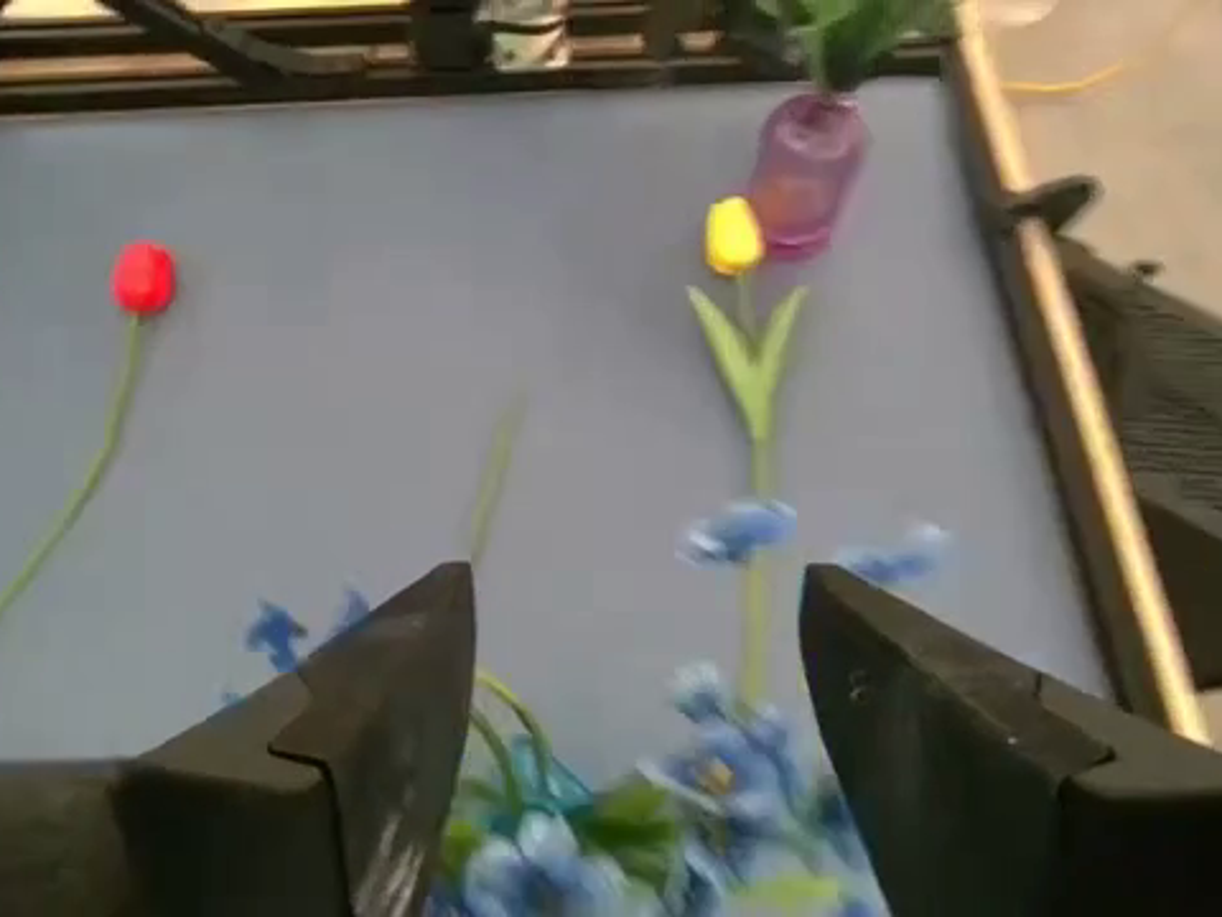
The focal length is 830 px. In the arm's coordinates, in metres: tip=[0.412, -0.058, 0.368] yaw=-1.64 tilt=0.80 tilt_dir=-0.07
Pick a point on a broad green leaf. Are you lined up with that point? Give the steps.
Broad green leaf: pixel (724, 342)
Going straight down, the gripper lands at: (582, 784)
Error right in the image ≈ 0.089 m
Error up in the image ≈ 0.261 m
Image right, in the arm's axes = (cos(yaw), sin(yaw)) = (cos(-1.64), sin(-1.64)) = (-0.069, -0.998)
Image up, in the arm's axes = (-sin(yaw), cos(yaw)) = (0.998, -0.069)
Move = error right × image right + error up × image up = 0.089 × (-0.069, -0.998) + 0.261 × (0.998, -0.069) = (0.254, -0.107) m
Goal = tip + move = (0.412, -0.058) + (0.254, -0.107) = (0.666, -0.165) m
Distance to move = √(0.254² + (-0.107)²) = 0.276 m
Lined up (within 0.02 m)? 0.276 ≥ 0.02, so no
